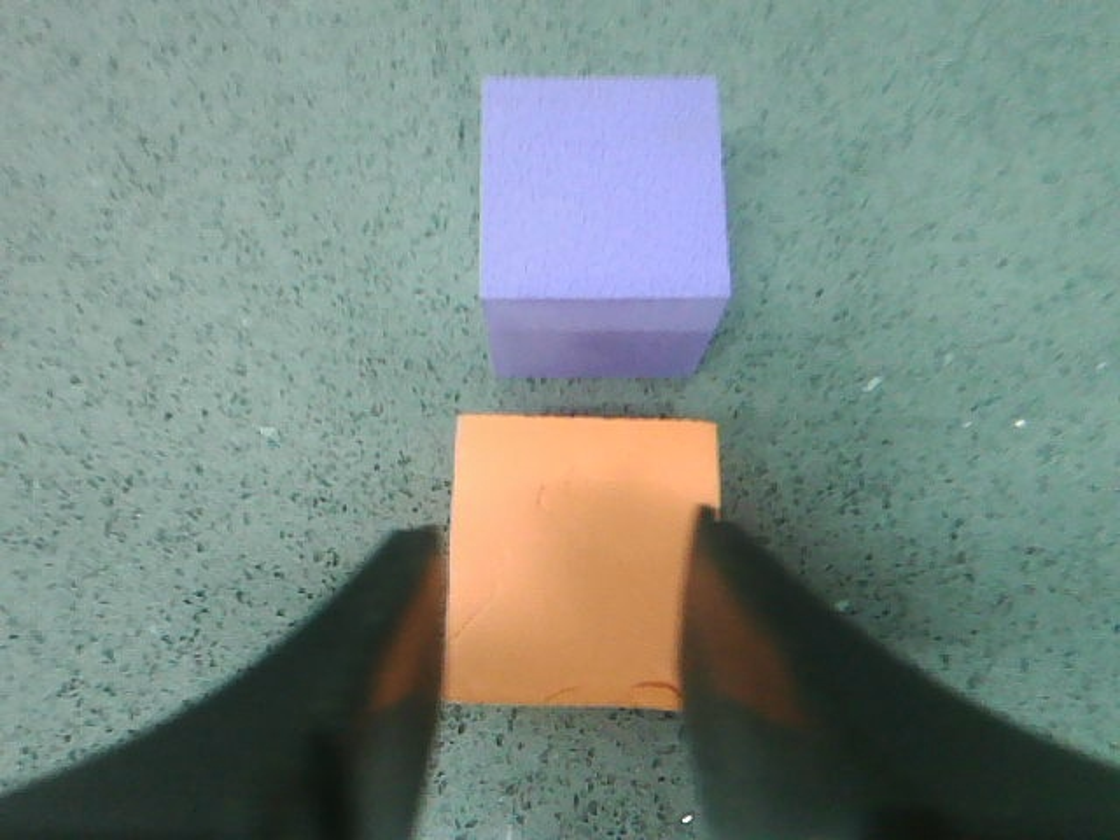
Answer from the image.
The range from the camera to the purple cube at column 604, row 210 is 21.2 cm.
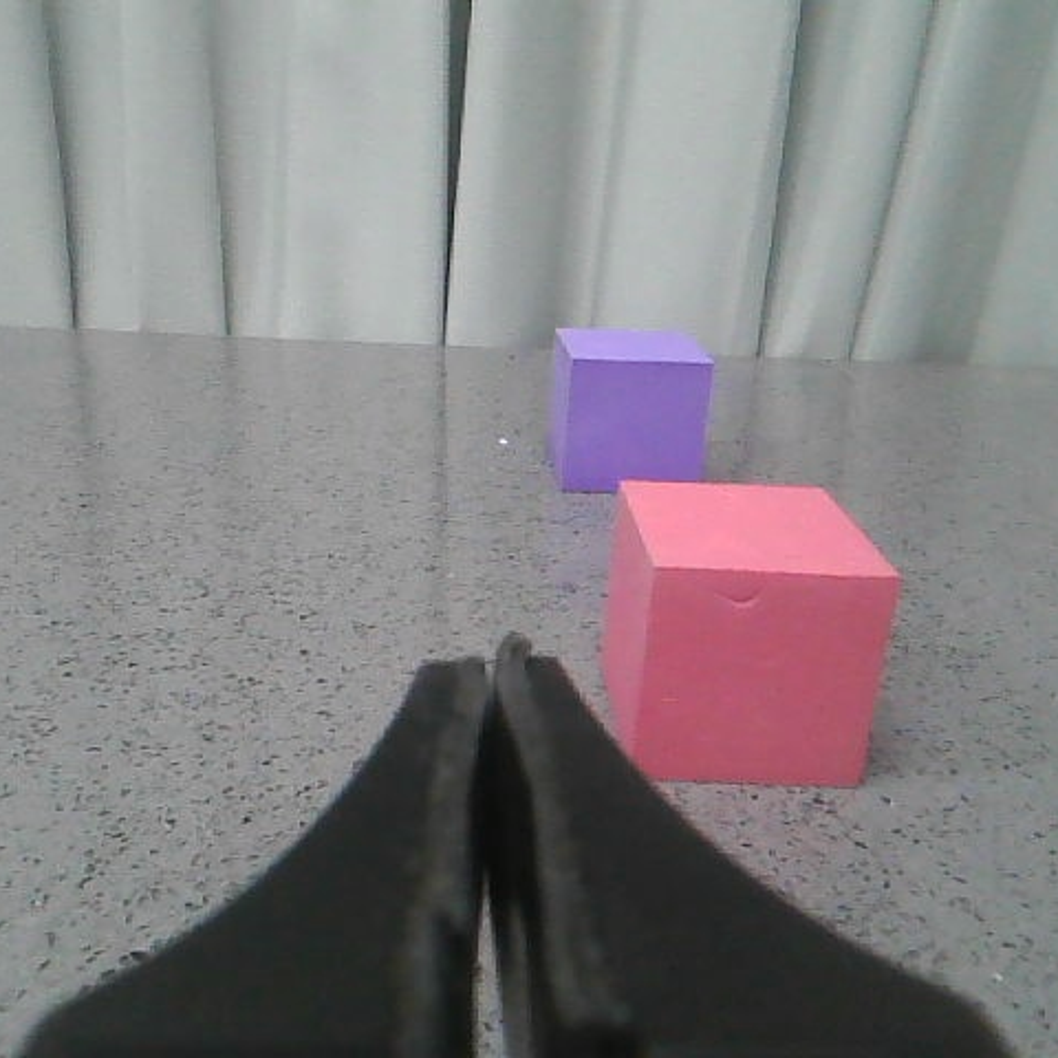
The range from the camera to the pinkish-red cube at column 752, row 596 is 25.9 cm.
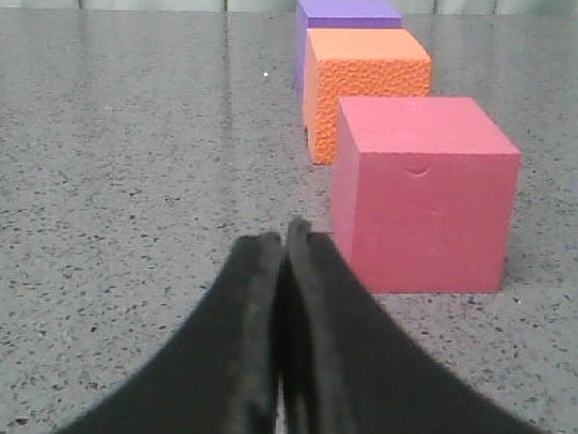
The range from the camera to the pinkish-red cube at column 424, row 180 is 26.1 cm.
